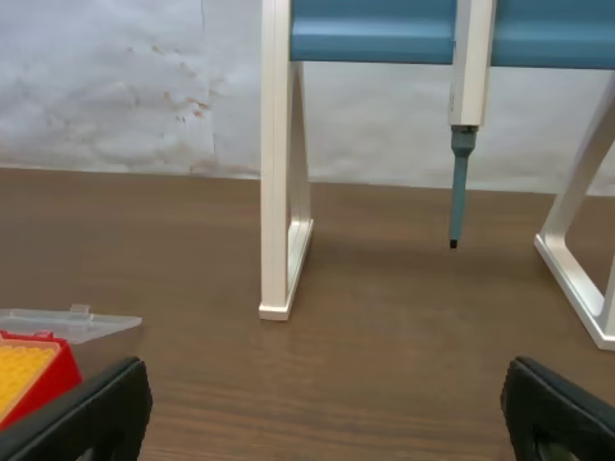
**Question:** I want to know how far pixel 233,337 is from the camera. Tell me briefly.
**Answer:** From the lens, pixel 233,337 is about 35.2 cm away.

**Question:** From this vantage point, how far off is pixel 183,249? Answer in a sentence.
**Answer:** As far as I can tell, pixel 183,249 is 47.4 cm from the camera.

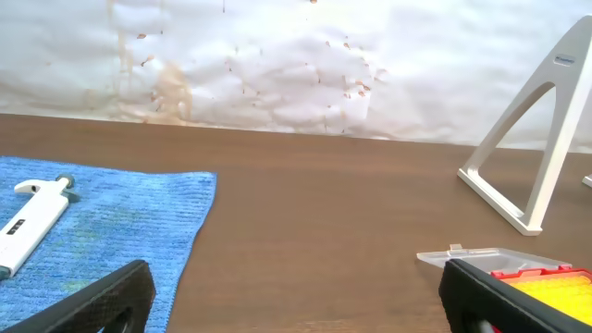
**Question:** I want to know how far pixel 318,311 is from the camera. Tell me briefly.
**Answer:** From the lens, pixel 318,311 is about 28.0 cm away.

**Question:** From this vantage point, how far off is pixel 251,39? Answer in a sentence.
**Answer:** As far as I can tell, pixel 251,39 is 54.0 cm from the camera.

